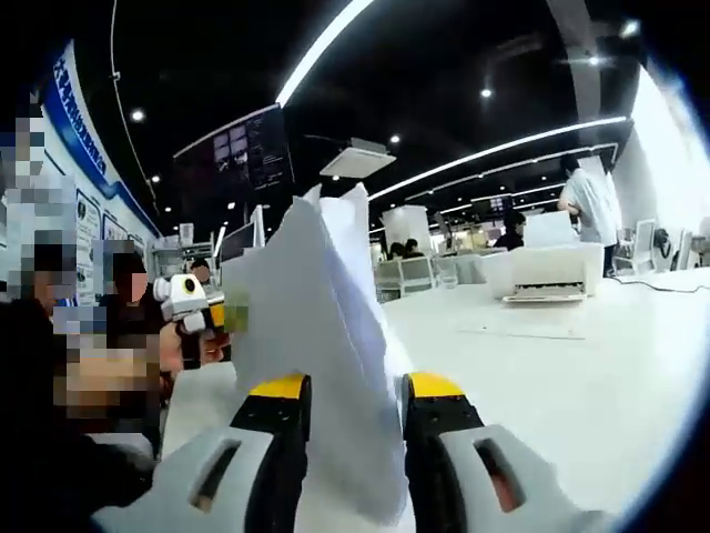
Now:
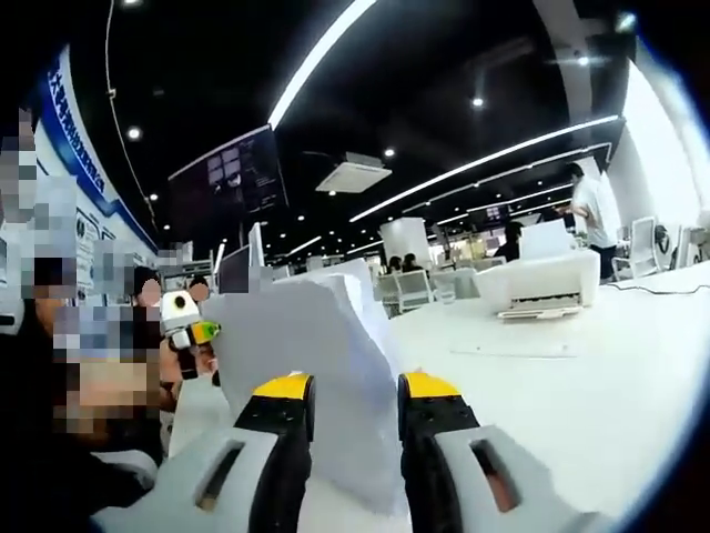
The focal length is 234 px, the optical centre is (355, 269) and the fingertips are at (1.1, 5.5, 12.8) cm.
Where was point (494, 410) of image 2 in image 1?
[496, 391]
